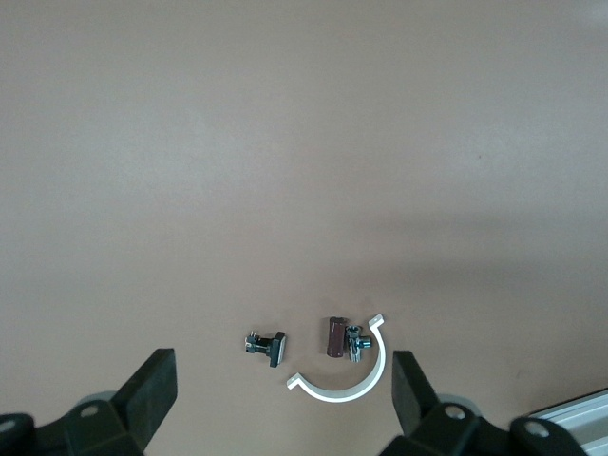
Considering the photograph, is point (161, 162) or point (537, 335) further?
point (537, 335)

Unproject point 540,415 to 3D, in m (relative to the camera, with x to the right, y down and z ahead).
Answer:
(0.408, 0.321, 0.638)

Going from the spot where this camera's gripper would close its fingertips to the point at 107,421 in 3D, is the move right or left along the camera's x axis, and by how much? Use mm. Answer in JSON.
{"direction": "left", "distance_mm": 44}

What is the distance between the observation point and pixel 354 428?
651mm

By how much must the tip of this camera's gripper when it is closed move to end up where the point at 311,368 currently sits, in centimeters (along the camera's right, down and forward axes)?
(1.8, 17.3, 47.2)

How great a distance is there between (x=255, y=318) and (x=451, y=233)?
0.358m

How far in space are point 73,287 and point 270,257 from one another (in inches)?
13.26

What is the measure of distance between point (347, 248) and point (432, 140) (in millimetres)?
221

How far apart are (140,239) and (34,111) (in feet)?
0.851

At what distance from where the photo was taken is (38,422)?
2.117ft

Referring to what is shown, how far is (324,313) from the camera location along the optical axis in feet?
2.046

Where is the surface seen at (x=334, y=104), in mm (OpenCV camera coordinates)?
(44, -201, 580)

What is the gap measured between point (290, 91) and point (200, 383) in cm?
51.3

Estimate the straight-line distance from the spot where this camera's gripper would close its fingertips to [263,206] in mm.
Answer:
452

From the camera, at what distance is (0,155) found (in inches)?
23.16

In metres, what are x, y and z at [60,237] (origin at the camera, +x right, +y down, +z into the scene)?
(-0.409, 0.010, 0.605)

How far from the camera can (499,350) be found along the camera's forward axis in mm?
634

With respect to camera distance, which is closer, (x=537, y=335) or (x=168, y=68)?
(x=168, y=68)

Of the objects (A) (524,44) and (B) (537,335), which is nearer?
(A) (524,44)

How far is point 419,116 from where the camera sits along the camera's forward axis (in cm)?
58.3

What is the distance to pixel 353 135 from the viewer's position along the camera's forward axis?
1.923 feet

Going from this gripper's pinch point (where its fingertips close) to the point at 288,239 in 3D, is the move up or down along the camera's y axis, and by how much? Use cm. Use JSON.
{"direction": "up", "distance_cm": 4.9}

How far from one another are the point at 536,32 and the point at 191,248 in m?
0.644

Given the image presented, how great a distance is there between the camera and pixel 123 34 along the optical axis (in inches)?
22.28

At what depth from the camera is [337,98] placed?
22.78 inches
